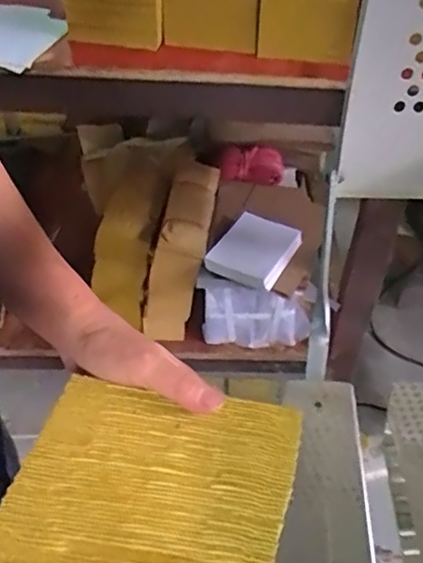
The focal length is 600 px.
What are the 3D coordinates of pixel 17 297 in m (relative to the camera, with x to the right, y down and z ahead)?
(-0.136, 0.012, 0.425)

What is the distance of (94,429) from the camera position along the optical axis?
38.1 centimetres

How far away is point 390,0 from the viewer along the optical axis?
1.794 feet

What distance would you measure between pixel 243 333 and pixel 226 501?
0.70 meters

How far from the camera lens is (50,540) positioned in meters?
0.33

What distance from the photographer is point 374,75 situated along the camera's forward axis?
0.62m

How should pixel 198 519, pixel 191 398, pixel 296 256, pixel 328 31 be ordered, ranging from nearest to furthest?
pixel 198 519 < pixel 191 398 < pixel 328 31 < pixel 296 256

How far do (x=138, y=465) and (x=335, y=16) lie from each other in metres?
0.54

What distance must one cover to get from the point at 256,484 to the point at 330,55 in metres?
0.52

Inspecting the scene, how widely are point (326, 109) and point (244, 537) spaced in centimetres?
54.2

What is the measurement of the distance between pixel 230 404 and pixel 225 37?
1.727 feet

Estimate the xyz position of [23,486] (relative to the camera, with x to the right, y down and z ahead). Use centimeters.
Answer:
(-11.1, 12.1, 35.2)

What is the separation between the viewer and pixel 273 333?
1.06 m

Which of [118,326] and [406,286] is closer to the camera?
[118,326]

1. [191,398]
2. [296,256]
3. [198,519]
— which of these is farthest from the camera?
[296,256]

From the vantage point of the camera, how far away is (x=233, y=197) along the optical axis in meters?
1.12

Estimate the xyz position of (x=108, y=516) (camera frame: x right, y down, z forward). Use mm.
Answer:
(-60, 136, 341)

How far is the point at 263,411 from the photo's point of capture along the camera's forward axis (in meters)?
0.39

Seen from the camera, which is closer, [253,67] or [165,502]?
[165,502]

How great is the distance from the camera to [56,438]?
0.38 metres

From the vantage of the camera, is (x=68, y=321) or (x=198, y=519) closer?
(x=198, y=519)

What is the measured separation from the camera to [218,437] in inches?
14.89

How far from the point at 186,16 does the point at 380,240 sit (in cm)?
41.3
